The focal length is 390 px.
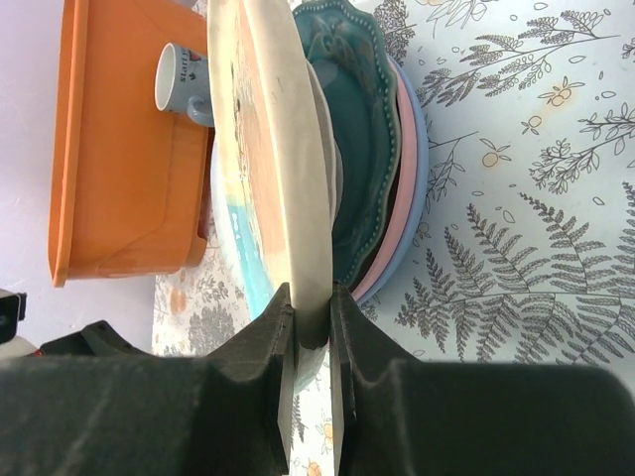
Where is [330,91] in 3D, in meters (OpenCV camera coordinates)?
(0.009, -0.100, 0.259)

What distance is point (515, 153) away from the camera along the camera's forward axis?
199 millimetres

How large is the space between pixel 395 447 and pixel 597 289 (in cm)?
17.1

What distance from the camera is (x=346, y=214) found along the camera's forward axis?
0.819 ft

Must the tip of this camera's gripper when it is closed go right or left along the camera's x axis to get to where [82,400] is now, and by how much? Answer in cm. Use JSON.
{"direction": "left", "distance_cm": 1.8}

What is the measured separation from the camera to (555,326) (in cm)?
18.0

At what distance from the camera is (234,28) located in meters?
0.215

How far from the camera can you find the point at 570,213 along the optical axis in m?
0.177

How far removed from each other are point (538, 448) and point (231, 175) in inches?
9.77

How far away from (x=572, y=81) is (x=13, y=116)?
2.426 ft

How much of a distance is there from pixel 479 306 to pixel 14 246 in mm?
704

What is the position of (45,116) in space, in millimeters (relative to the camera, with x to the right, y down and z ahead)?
(-443, -204, 626)

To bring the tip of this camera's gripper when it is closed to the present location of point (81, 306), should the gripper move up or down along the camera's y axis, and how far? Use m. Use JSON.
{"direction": "down", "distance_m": 0.095}

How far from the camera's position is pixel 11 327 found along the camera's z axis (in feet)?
1.024

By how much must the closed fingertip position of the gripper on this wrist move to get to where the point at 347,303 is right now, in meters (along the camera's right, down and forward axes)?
(0.010, -0.001, -0.031)

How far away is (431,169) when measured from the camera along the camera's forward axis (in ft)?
0.787

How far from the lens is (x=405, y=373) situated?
0.035m

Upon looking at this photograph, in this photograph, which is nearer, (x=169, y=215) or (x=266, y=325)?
(x=266, y=325)

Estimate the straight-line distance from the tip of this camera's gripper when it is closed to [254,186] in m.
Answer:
0.083

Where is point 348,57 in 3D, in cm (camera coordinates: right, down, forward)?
(1.9, -11.4, 23.8)

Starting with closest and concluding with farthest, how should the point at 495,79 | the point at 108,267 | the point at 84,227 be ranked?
the point at 495,79
the point at 84,227
the point at 108,267

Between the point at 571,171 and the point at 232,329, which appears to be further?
the point at 232,329

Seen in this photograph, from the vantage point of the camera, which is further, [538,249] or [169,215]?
[169,215]

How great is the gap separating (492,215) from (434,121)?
0.236 feet

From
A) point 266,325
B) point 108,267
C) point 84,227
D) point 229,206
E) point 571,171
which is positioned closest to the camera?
point 266,325

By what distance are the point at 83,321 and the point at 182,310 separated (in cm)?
23.0

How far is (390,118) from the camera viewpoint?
0.201 meters
